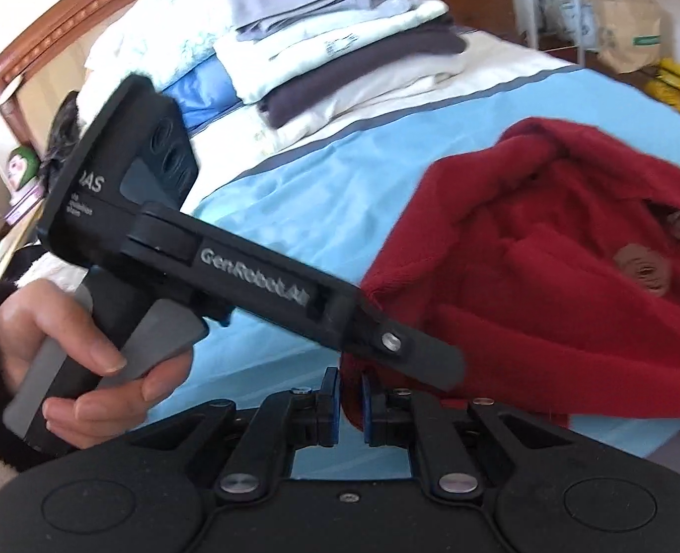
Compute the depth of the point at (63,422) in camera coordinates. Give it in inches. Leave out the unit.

4.9

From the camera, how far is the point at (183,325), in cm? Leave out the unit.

15.5

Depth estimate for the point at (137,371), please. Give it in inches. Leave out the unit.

5.9

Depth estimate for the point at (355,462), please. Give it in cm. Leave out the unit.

20.6

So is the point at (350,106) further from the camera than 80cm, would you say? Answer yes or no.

no

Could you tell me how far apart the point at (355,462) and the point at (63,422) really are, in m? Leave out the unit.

0.165

